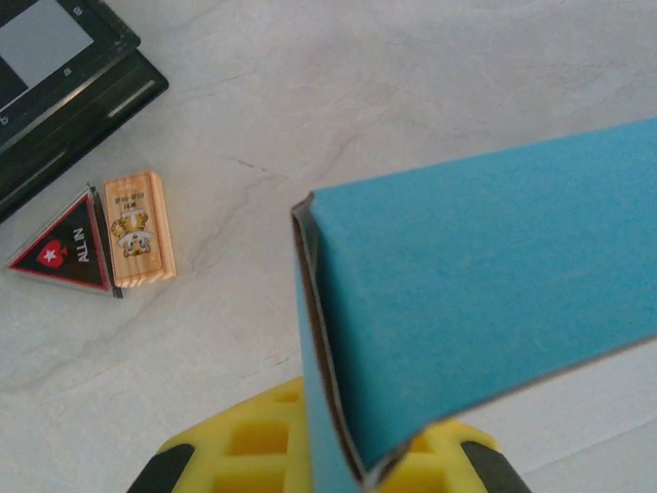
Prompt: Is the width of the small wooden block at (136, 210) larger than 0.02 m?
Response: yep

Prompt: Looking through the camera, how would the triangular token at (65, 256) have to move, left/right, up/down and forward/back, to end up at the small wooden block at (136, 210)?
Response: 0.041 m right, 0.025 m up, 0.002 m back

